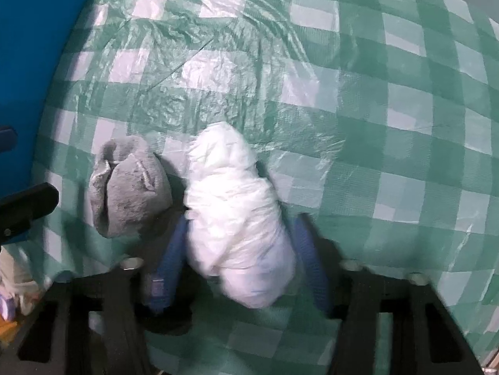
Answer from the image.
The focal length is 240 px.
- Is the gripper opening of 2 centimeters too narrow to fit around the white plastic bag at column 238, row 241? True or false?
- true
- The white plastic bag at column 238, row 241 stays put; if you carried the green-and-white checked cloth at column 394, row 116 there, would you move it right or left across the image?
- left
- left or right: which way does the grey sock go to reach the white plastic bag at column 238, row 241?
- right
